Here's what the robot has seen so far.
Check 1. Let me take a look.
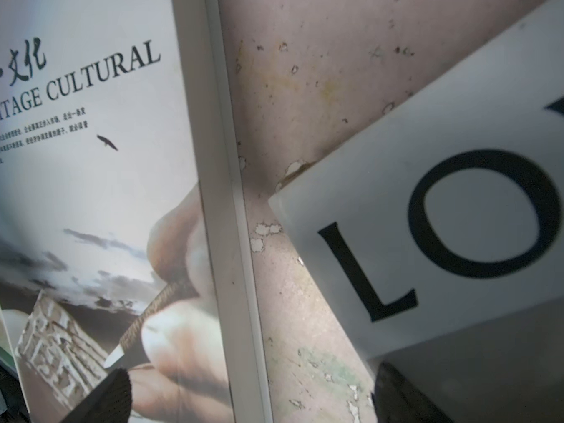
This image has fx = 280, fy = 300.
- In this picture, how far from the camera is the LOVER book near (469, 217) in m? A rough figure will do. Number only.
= 0.09
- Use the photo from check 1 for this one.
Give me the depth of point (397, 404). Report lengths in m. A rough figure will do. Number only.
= 0.08
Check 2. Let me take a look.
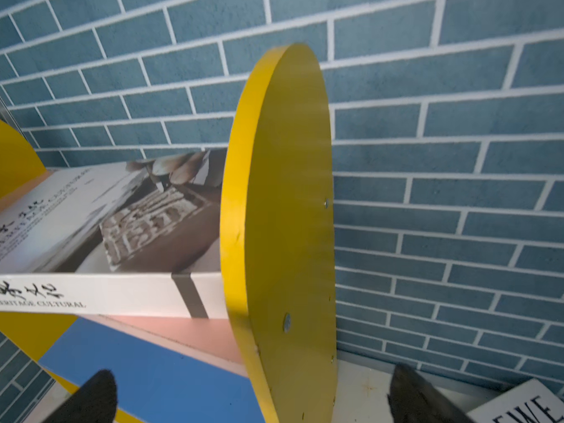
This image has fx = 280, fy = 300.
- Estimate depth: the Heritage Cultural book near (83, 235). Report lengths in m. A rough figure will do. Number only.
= 0.21
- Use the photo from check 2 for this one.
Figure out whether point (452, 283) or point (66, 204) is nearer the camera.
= point (66, 204)
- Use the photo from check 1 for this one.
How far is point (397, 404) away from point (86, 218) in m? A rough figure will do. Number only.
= 0.14
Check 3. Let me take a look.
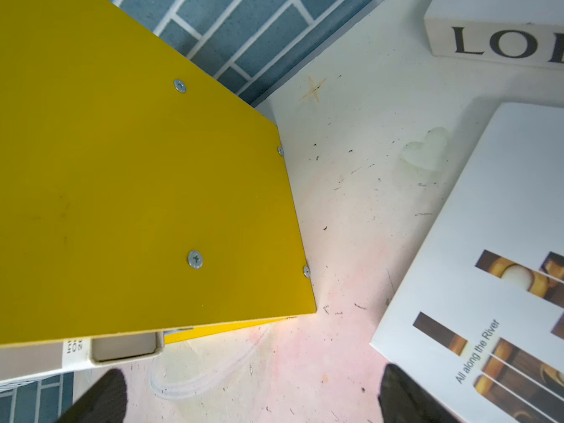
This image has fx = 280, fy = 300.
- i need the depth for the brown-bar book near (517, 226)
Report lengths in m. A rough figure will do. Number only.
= 0.18
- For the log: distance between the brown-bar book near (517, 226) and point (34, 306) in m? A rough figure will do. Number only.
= 0.25
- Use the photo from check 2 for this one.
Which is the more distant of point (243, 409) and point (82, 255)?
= point (243, 409)
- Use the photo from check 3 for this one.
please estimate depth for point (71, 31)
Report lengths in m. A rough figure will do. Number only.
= 0.15
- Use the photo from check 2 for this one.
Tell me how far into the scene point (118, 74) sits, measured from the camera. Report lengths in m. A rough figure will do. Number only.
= 0.39
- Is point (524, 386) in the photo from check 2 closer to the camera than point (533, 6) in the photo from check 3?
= No
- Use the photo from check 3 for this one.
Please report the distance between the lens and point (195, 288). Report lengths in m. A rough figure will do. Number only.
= 0.16
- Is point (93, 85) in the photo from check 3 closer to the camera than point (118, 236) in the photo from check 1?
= No
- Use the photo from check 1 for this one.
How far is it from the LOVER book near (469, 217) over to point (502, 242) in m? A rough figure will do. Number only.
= 0.01
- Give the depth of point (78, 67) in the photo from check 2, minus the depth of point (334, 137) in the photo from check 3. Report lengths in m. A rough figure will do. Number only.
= 0.11
